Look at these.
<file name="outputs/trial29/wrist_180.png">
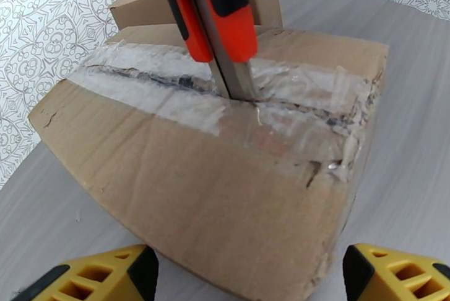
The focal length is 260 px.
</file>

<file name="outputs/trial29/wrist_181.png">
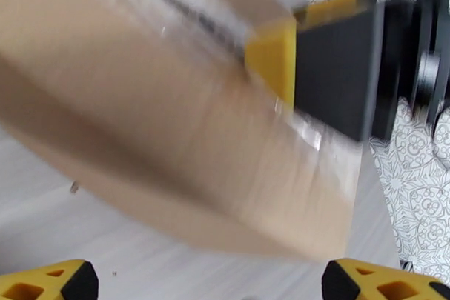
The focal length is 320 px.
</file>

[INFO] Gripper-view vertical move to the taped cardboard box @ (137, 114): up
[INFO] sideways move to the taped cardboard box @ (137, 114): 0.028m left
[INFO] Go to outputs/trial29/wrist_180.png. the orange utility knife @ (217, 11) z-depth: 0.078m
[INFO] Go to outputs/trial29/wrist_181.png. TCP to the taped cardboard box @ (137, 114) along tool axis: 0.047m
